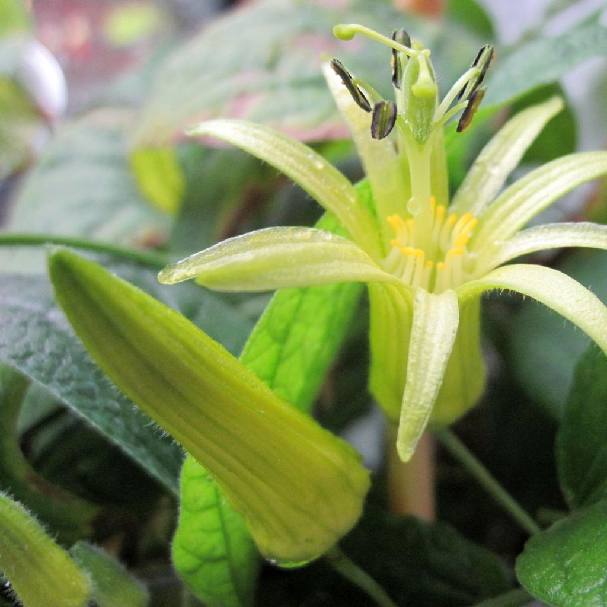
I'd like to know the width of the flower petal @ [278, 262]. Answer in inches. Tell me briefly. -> Just about 0.2 inches.
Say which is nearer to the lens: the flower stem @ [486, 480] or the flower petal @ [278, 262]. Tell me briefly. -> the flower petal
